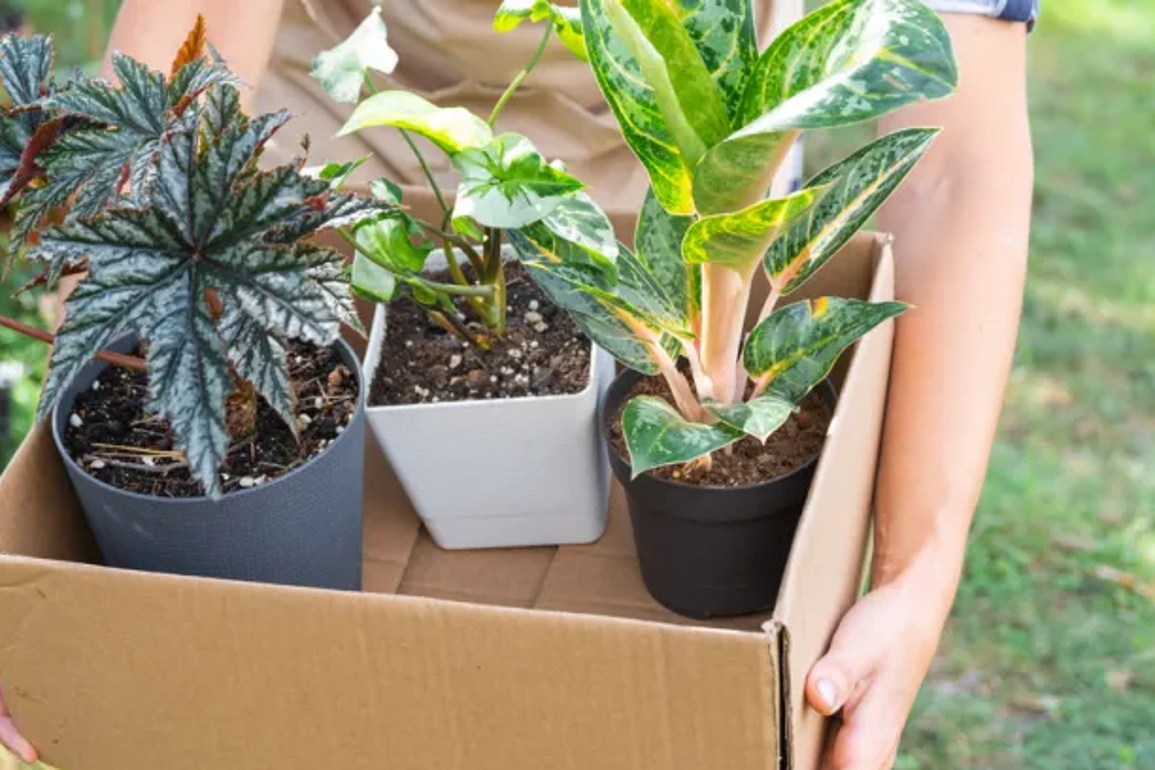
the potted plant located at (155, 293) observed depth (inches): 37.4
the dark gray plastic pot located at (236, 519) width across (inches): 4.9
3D distance between the box side panel located at (836, 523) and the potted plant located at (155, 293) (inches): 12.3
the white square ceramic pot located at (499, 461) span across (inches): 4.6
the white square ceramic pot located at (499, 461)–the dark gray plastic pot located at (236, 519) distance (inches): 5.7
